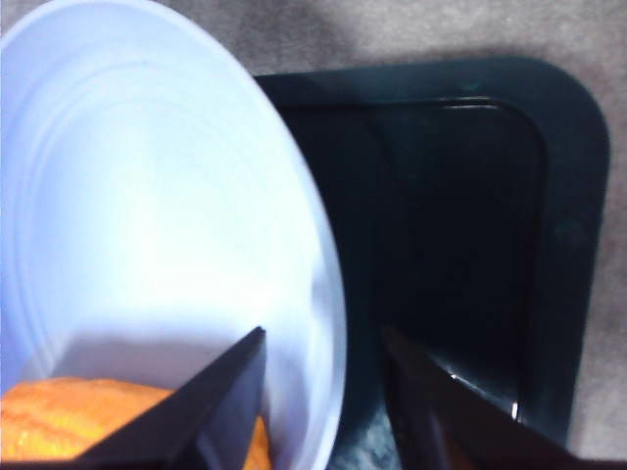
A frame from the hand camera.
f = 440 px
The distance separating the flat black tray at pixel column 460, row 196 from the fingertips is 5.4 cm.
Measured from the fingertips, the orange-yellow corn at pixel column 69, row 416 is 9.4 cm away.
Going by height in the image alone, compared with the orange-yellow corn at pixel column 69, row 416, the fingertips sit higher.
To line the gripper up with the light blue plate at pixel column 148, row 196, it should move 6.8 cm left and 2.3 cm up.
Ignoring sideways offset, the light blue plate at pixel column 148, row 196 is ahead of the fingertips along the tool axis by 6.3 cm.
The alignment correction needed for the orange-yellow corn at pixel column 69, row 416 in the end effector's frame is 8.5 cm left and 3.8 cm down.
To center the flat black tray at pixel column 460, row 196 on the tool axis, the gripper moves 3.6 cm right and 3.9 cm up.
